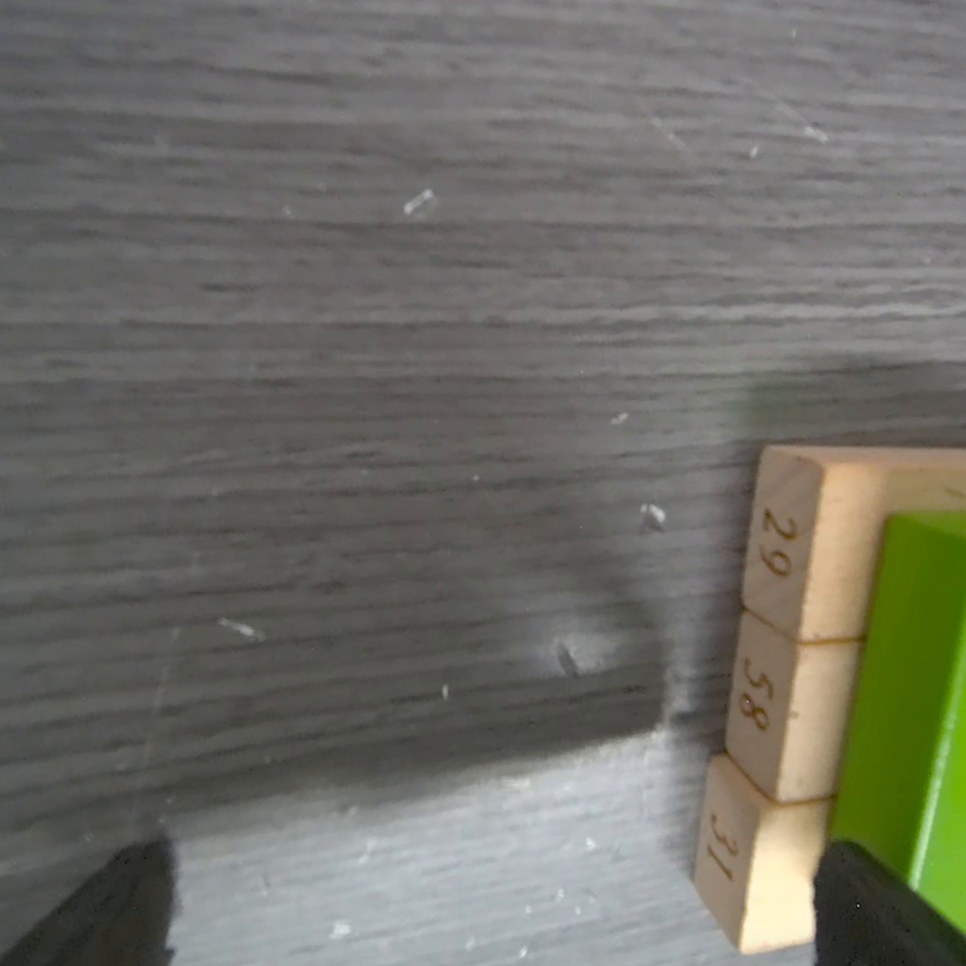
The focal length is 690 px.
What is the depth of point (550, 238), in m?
0.091
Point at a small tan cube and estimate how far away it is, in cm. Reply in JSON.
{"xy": [763, 840], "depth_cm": 10.6}
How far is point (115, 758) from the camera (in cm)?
9.2
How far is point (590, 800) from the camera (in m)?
0.113
